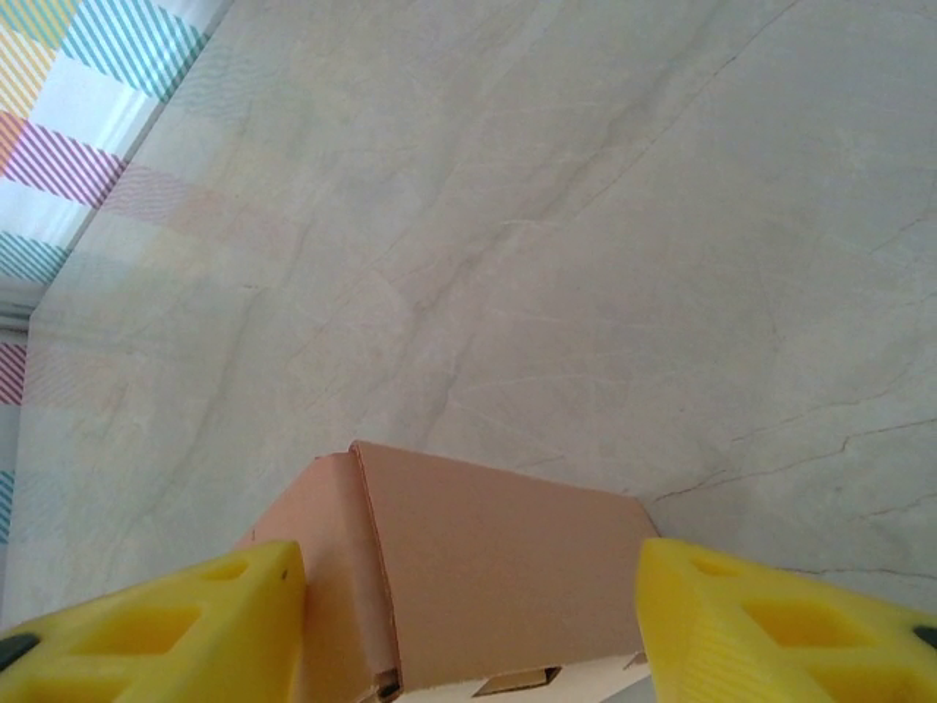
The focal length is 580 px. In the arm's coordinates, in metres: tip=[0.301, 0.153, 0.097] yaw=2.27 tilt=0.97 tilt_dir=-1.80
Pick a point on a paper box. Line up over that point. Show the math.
Paper box: at (498, 571)
Where the gripper would land: (473, 570)
Error right in the image ≈ -0.004 m
Error up in the image ≈ -0.002 m
Image right, in the arm's axes = (cos(yaw), sin(yaw)) = (cos(2.27), sin(2.27)) = (-0.644, 0.765)
Image up, in the arm's axes = (-sin(yaw), cos(yaw)) = (-0.765, -0.644)
Move = error right × image right + error up × image up = -0.004 × (-0.644, 0.765) + (-0.002) × (-0.765, -0.644) = (0.004, -0.002) m
New position = tip + move = (0.301, 0.153) + (0.004, -0.002) = (0.305, 0.151) m
Length of the move = √(0.004² + (-0.002)²) = 0.004 m
Lined up already (within 0.02 m)? 0.004 < 0.02, so yes
